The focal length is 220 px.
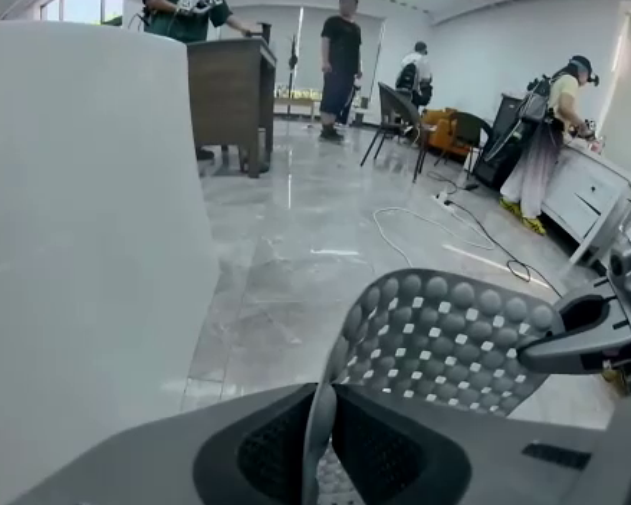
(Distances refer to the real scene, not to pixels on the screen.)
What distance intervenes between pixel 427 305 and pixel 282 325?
0.411 m

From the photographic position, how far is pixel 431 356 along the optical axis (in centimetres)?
16.7

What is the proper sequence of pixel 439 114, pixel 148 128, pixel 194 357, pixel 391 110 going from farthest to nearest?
1. pixel 439 114
2. pixel 391 110
3. pixel 194 357
4. pixel 148 128

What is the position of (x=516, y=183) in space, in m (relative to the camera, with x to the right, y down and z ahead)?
(1.787, -0.676, 1.493)

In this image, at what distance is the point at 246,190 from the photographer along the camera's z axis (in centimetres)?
110.5

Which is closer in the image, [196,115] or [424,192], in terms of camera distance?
[196,115]

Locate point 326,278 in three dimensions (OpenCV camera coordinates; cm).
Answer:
(3.5, 7.9, 65.5)

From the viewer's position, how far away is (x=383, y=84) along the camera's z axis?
1.362 m

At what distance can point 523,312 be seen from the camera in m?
0.145

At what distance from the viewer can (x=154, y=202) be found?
303mm

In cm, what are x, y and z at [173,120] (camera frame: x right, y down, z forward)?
(-25.1, -23.9, 32.3)

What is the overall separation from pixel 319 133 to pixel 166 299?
3.035 metres

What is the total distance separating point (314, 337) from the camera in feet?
1.621

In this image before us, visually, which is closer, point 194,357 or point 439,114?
point 194,357

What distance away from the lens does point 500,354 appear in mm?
154

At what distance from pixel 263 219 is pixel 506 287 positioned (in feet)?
3.467

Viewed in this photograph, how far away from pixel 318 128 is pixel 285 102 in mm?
1007

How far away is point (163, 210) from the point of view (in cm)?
33.0

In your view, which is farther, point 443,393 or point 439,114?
point 439,114

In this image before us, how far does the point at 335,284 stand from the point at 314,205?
0.512 meters

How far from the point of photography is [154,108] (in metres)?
0.263

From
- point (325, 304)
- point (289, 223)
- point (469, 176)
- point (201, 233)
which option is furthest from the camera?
point (469, 176)

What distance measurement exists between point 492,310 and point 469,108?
3.979 metres
